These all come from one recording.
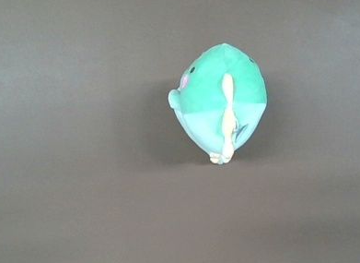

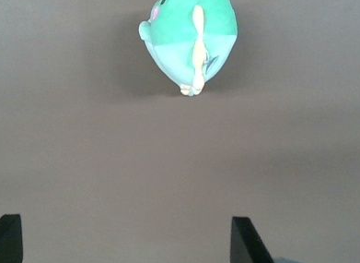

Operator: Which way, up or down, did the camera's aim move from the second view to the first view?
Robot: Up.
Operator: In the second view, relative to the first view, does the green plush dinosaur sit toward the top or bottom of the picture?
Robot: Top.
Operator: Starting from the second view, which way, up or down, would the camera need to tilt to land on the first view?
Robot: Up.
